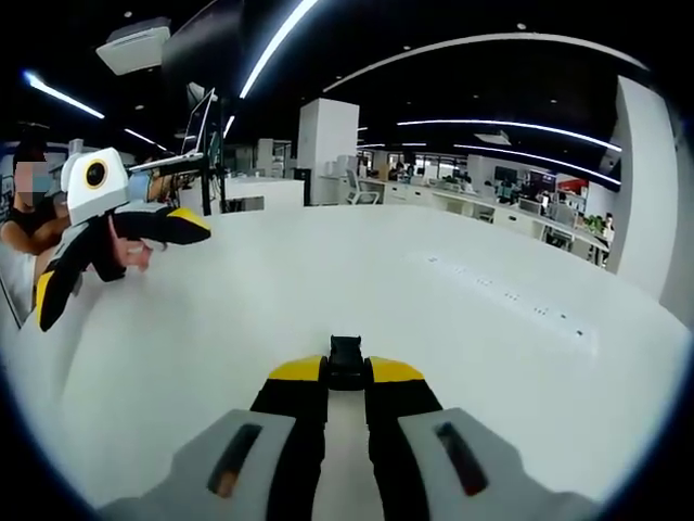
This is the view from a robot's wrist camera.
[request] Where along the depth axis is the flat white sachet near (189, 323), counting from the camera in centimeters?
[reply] No flat white sachet in view, so I can't say.
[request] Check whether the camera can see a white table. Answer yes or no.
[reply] yes
